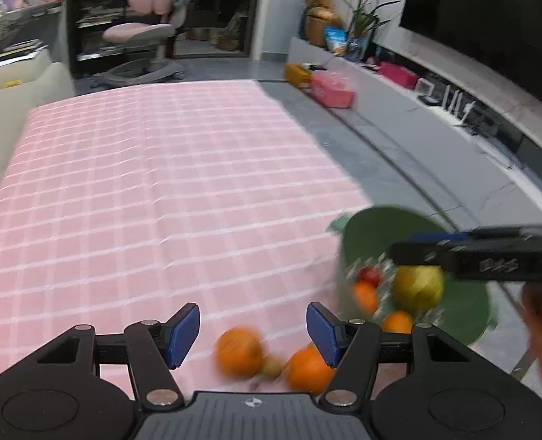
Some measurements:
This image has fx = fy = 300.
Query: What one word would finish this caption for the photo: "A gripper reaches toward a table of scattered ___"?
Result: Fruit
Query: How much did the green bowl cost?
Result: The photo can't tell me what the bowl cost.
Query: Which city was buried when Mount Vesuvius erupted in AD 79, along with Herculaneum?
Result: Pompeii
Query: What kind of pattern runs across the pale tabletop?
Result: Thin pinkish lines
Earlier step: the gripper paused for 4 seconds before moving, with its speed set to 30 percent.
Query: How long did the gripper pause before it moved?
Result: 4 seconds
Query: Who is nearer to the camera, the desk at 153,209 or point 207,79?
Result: the desk at 153,209
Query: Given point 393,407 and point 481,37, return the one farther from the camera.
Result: point 481,37
